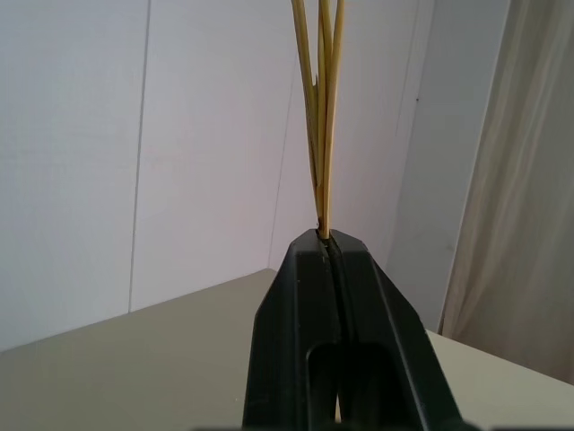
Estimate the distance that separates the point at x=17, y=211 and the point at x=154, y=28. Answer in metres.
Approximately 0.334 m.
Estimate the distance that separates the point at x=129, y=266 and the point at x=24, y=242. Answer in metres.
Approximately 0.171 m.
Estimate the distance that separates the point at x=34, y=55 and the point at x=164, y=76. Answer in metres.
Approximately 0.185 m.
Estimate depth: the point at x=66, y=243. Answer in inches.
20.4 in, roughly.
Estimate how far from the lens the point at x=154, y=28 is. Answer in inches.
21.4 in, roughly.
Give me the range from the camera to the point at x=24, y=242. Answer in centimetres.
47.3 cm from the camera.
